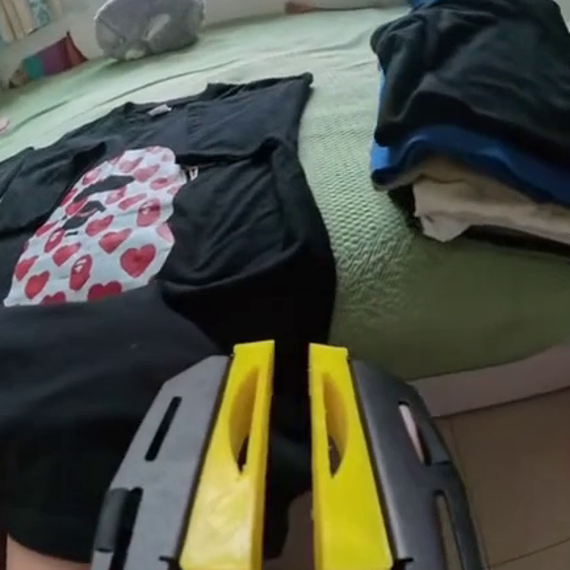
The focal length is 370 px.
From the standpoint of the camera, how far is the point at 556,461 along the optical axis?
1.786ft

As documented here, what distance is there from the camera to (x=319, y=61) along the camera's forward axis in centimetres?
69.1

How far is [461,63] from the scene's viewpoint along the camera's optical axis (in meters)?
0.275

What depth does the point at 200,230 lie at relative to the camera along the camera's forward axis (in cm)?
35.7

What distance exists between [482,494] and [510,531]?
0.090m

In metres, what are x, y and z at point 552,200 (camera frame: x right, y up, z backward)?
(0.206, 0.076, -0.242)

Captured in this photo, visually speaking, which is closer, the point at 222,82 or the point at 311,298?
the point at 311,298

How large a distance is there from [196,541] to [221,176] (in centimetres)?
39.8

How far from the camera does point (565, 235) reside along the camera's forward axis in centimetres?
25.8

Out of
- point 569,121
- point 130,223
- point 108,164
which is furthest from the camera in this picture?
point 108,164

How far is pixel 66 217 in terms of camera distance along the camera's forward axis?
0.449 metres

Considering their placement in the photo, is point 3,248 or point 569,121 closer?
point 569,121

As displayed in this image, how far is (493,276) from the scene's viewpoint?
304 mm

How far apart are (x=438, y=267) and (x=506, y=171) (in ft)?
0.345

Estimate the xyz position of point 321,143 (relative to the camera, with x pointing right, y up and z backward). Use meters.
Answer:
(0.043, 0.173, -0.438)

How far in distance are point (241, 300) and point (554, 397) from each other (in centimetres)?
72.7

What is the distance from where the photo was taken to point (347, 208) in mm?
343

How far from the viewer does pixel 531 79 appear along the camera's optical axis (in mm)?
263

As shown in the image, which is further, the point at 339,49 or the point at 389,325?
the point at 339,49

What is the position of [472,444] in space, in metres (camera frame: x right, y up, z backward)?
(0.364, -0.294, -0.603)

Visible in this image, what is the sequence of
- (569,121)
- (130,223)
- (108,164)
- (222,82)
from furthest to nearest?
(222,82)
(108,164)
(130,223)
(569,121)

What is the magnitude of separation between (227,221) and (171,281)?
0.080 meters

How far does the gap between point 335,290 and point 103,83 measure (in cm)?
113.7
